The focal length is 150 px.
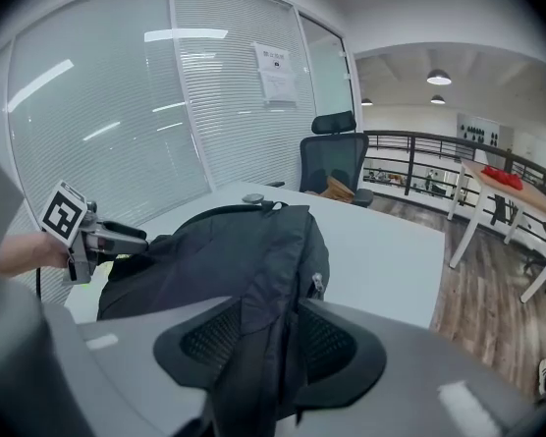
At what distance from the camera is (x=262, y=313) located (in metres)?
0.143

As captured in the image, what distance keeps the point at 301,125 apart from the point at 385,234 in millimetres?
1215

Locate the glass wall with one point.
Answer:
(130, 145)

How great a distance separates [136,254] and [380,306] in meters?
0.427

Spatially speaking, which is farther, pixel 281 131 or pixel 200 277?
pixel 281 131

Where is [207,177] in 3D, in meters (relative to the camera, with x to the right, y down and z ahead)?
(-0.392, -0.252, 0.836)

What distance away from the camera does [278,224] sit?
27.7 cm

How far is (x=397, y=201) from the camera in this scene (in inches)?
73.12

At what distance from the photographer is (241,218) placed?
35.6cm

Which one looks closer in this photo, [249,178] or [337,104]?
[249,178]

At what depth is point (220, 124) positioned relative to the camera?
2.588 feet

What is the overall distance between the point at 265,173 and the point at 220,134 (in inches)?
16.64

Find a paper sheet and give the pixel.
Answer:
(275, 60)

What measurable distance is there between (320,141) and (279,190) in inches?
27.38

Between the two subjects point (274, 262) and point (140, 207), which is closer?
point (274, 262)

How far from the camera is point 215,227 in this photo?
335mm

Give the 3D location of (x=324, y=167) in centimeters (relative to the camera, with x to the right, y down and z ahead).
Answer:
(37.8, -37.7, 103.7)

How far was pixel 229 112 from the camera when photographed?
795 mm

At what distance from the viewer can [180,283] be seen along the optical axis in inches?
8.07
